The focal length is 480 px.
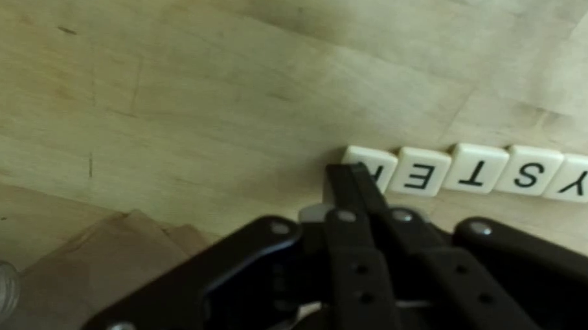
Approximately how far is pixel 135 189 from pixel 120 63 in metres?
0.054

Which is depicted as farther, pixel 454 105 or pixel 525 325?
pixel 454 105

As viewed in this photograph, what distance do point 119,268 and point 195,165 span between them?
2.62 inches

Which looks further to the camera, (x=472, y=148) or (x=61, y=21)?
(x=472, y=148)

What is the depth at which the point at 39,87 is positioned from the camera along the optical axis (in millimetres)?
153

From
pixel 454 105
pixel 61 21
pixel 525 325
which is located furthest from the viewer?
pixel 454 105

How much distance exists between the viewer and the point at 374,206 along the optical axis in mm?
139

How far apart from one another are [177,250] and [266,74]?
0.297ft

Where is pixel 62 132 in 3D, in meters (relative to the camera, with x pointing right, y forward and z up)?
(-0.083, 0.164, 0.012)

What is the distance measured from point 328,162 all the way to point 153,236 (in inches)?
3.13

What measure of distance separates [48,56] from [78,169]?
0.153 ft

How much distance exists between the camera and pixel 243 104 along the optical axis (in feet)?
0.523

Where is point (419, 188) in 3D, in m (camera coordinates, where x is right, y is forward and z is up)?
(0.047, 0.182, -0.009)

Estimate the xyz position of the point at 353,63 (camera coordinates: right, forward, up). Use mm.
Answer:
(19, 151, 32)

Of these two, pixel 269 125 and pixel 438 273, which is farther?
pixel 269 125

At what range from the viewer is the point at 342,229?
12.3 centimetres

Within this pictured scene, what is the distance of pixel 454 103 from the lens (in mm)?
162

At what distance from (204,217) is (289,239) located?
3.24 inches

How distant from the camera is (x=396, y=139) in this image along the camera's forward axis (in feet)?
0.559

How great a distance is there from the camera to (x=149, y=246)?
0.197m

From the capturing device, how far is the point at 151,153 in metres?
0.171

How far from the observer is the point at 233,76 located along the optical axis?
15.3cm

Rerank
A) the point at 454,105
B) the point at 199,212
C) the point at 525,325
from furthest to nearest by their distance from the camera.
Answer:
the point at 199,212 → the point at 454,105 → the point at 525,325
